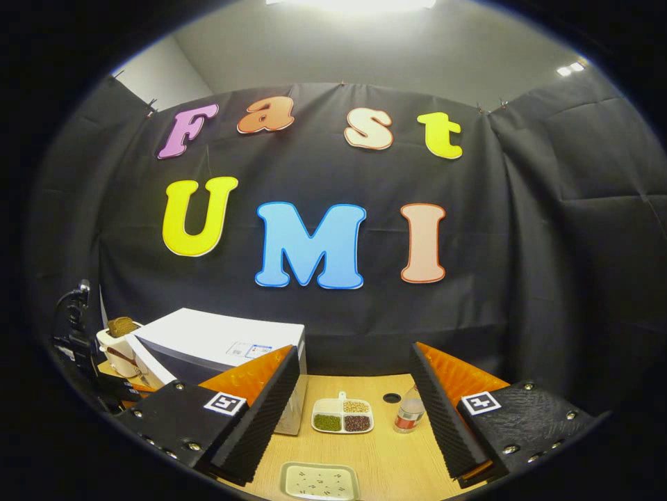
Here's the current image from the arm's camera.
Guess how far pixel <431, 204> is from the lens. 0.665 m.
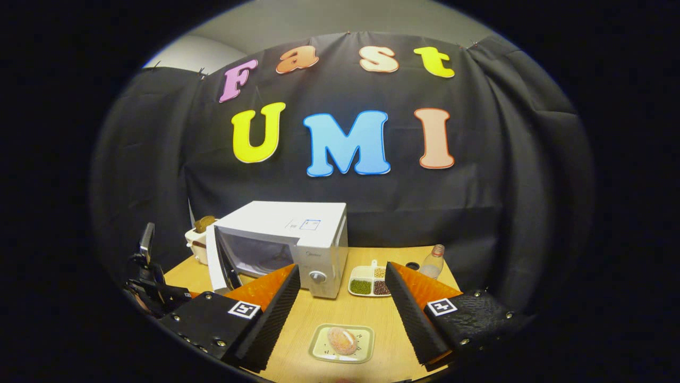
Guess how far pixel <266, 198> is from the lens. 0.752 m.
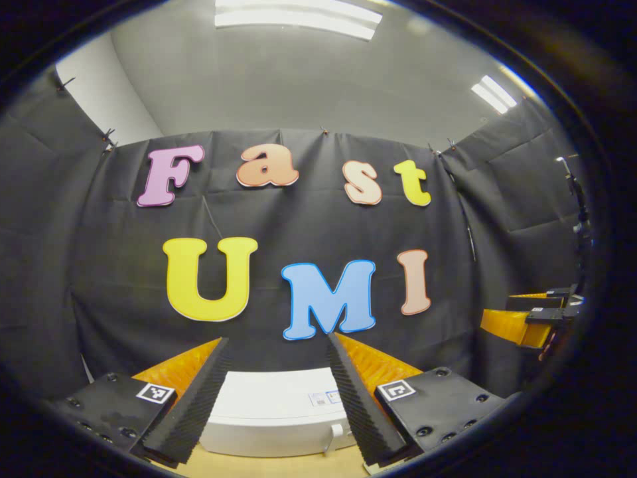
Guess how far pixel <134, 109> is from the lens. 1.295 m.
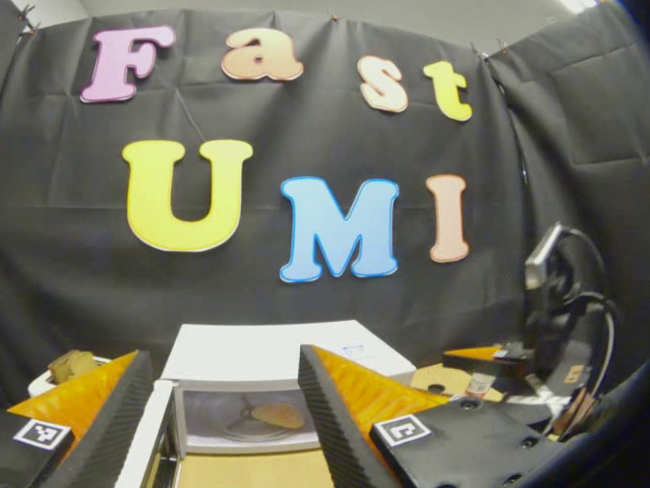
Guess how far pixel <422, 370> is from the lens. 0.954 m.
